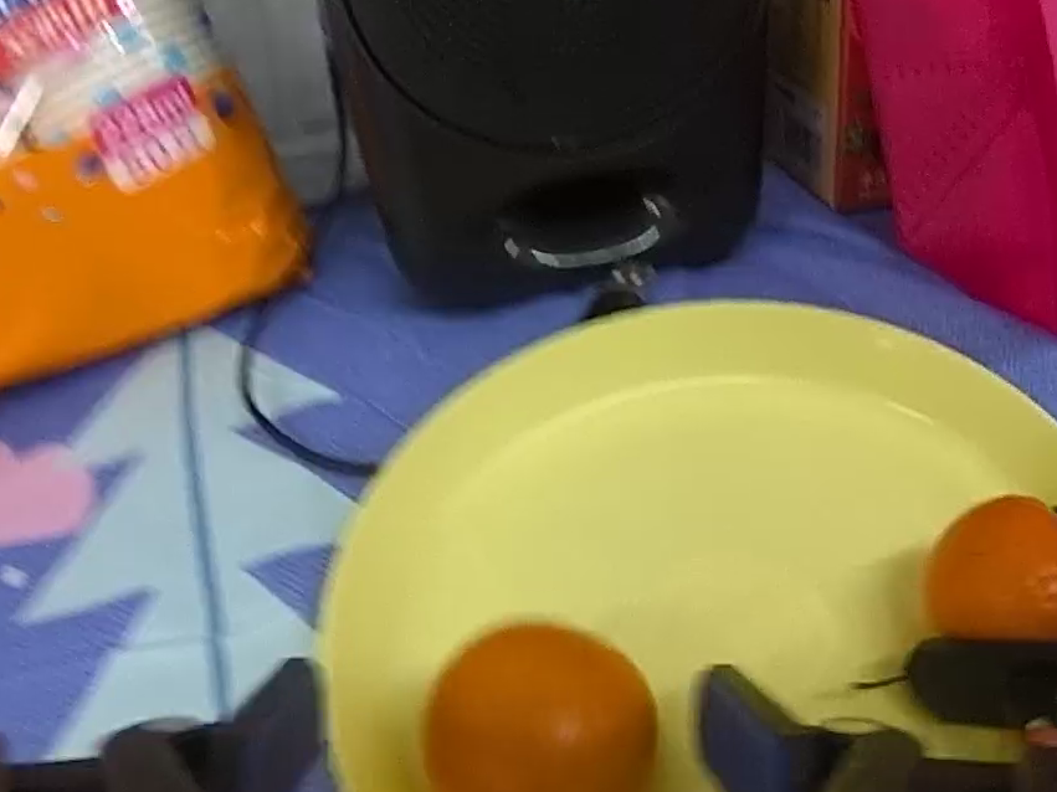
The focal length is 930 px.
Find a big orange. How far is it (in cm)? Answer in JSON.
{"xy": [537, 721], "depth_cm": 14.5}
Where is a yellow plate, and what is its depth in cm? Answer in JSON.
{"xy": [703, 486], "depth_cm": 22.5}
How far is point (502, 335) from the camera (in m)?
0.279
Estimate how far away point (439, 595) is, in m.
0.204
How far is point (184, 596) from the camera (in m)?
0.218
